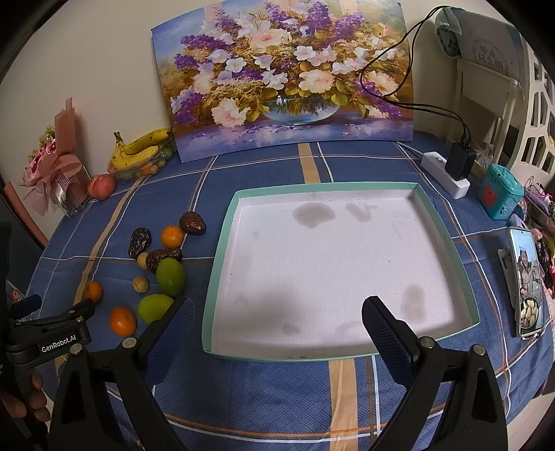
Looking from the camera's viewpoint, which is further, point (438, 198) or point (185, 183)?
point (185, 183)

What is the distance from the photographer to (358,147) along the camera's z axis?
0.413 meters

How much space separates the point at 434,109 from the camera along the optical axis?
0.399 m

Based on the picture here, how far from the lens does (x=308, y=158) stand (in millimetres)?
395

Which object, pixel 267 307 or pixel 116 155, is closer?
pixel 267 307

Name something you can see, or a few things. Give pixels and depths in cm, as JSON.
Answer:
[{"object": "flower painting", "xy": [284, 80], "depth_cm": 35.7}]

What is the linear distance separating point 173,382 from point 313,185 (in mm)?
315

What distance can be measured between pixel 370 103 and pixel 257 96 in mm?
252

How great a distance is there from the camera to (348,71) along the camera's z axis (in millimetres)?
333

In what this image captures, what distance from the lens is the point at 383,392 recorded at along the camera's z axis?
0.477ft

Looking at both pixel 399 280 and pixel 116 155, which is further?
pixel 116 155

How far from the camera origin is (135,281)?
247 millimetres

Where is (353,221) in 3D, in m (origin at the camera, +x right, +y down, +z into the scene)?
(0.106, -0.023, 0.281)

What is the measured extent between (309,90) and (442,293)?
1.441 ft

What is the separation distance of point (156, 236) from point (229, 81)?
351 mm

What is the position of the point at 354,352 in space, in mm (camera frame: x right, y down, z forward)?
(77, 112, 177)

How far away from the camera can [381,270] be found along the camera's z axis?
22.8 cm

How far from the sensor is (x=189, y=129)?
16.78 inches
